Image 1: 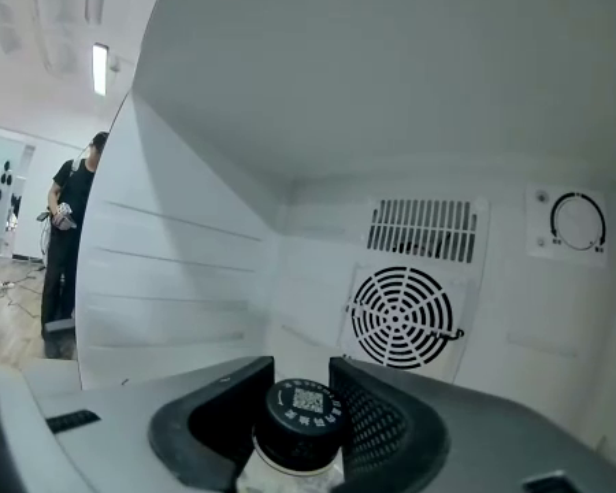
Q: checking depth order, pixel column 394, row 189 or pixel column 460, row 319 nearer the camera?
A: pixel column 460, row 319
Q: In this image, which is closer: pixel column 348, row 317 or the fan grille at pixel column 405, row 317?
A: fan grille at pixel column 405, row 317
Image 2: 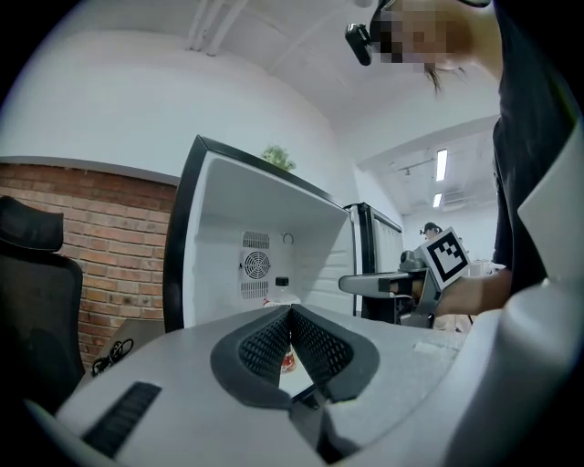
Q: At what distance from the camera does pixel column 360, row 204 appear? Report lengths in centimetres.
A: 37.5
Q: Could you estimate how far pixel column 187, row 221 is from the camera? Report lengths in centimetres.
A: 13.4
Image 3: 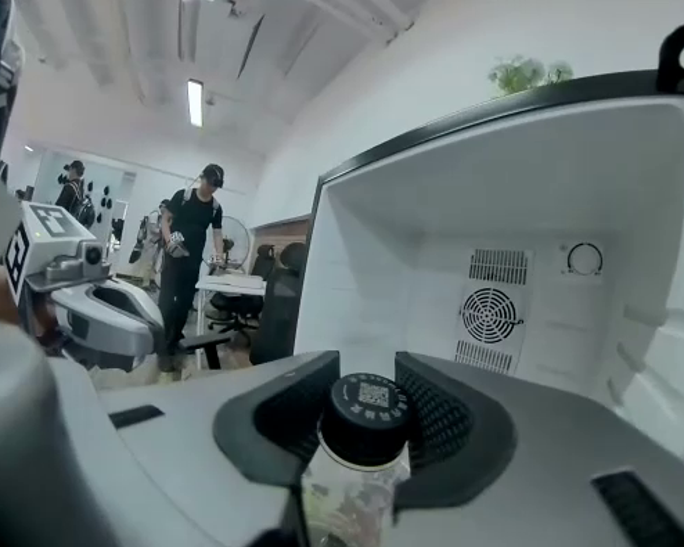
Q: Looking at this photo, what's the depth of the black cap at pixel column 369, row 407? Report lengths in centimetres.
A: 8.2
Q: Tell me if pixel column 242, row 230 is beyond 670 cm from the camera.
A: no
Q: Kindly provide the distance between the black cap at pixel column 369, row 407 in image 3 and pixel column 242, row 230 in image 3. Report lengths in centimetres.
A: 370.2
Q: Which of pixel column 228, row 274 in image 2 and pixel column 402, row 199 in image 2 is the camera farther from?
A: pixel column 402, row 199 in image 2
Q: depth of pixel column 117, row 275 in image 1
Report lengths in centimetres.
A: 14.5
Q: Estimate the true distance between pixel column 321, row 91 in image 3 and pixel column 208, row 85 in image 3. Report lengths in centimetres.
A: 172.8
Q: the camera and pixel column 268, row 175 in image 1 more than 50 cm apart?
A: no
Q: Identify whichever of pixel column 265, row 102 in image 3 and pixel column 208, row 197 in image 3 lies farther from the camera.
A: pixel column 265, row 102 in image 3
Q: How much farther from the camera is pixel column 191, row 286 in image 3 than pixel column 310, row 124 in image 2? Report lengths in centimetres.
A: 59.0
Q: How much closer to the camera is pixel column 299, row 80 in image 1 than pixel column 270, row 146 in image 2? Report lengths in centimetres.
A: 35.4
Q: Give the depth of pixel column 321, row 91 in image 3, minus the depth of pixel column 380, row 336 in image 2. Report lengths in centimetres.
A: 185.5
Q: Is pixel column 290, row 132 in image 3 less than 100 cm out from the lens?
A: no
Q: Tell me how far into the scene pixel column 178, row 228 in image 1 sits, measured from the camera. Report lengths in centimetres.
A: 18.3
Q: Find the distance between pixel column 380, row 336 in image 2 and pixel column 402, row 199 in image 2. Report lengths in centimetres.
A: 468.9
